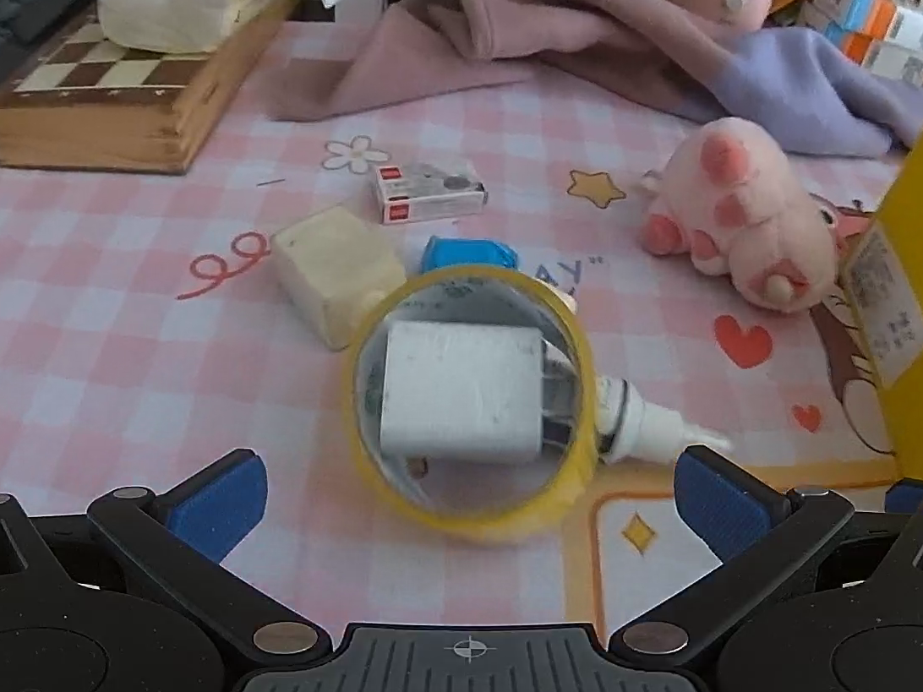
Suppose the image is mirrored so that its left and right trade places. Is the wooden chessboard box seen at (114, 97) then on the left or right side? Right
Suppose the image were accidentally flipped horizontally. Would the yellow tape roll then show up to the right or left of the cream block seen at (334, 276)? Left
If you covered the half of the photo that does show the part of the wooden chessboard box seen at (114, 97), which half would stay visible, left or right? Right
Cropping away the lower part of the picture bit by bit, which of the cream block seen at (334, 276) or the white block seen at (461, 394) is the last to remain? The cream block
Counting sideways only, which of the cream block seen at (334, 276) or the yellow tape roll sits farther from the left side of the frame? The yellow tape roll
